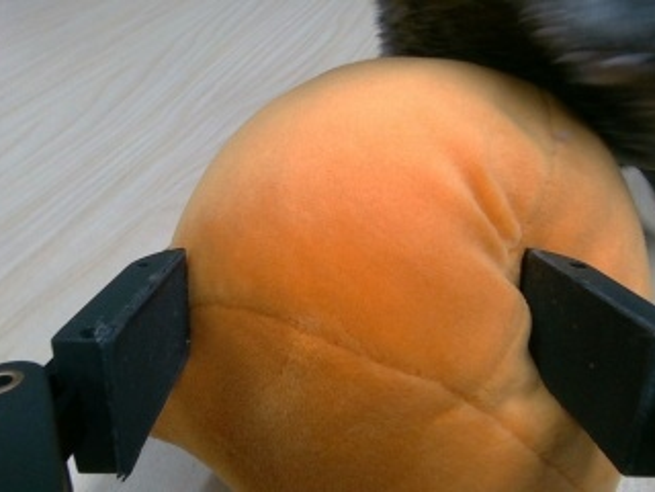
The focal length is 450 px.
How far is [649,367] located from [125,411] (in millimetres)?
77

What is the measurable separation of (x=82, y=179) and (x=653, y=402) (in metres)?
0.252

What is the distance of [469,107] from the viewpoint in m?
0.105

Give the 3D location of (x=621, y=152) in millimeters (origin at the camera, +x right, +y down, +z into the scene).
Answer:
(86, -27, 133)

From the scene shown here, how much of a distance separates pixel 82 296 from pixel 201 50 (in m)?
0.234

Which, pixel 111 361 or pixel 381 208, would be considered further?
pixel 381 208

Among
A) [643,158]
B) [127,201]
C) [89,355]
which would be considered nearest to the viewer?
[89,355]

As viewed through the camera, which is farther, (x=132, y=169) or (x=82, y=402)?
(x=132, y=169)

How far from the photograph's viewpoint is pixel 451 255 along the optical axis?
82 mm

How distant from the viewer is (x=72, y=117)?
27.3 cm

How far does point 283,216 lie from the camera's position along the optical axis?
3.30 inches

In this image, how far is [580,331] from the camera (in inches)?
3.08

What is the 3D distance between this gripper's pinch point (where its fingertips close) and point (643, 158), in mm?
94

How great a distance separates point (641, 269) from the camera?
0.338 feet

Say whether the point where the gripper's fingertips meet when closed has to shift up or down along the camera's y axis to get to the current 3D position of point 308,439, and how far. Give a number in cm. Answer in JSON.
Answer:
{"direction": "down", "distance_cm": 2.8}

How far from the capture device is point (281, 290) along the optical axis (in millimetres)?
82

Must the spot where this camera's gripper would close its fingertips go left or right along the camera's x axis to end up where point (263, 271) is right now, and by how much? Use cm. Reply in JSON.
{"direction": "left", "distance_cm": 1.8}

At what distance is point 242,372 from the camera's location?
8.6 cm

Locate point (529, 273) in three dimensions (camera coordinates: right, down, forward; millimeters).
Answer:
(40, 6, 90)

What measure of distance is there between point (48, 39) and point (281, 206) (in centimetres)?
38.3

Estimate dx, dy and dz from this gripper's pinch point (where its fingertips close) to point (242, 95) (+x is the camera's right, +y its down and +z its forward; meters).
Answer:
(-0.063, -0.108, 0.180)

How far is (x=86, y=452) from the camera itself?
62mm

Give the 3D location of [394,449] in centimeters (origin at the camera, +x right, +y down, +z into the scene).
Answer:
(1.2, 3.6, 8.0)

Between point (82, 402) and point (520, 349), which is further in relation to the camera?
point (520, 349)

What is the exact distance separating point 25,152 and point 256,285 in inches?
9.38

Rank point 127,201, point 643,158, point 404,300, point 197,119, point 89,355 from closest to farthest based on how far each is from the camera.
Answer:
1. point 89,355
2. point 404,300
3. point 643,158
4. point 127,201
5. point 197,119

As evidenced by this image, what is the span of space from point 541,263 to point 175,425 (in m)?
0.083
